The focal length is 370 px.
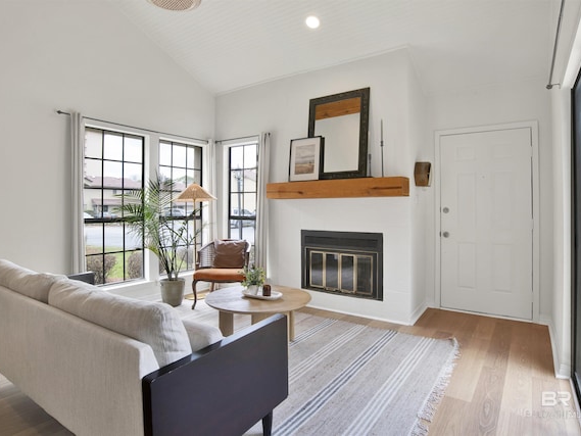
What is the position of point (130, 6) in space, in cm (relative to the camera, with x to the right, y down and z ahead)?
(-184, -243, 416)

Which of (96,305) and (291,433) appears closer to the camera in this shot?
(96,305)

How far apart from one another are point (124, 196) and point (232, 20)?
2.40 m

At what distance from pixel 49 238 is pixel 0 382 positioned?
156cm

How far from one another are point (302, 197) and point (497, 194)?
2131mm

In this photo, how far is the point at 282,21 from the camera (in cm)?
390

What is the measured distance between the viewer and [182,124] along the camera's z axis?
16.4ft

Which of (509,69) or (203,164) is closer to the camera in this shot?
(509,69)

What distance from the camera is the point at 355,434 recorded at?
6.42 feet

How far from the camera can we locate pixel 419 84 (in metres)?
4.19

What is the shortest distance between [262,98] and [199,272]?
2.45 m

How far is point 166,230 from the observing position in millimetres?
4821

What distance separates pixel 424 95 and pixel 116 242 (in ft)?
13.5

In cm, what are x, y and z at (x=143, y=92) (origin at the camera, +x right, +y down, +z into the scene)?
(-183, -156, 450)

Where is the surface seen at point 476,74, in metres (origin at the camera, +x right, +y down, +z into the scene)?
(1.99, -1.54, 3.96)

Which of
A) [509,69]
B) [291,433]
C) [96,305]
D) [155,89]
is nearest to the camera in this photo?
[96,305]

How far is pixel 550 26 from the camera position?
10.6ft

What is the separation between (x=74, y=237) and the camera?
3.77 metres

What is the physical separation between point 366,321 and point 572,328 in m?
1.82

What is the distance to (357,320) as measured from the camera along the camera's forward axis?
3940 millimetres

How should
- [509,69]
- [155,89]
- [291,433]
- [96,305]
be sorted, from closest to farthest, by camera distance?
[96,305], [291,433], [509,69], [155,89]

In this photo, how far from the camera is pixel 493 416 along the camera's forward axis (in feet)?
7.03
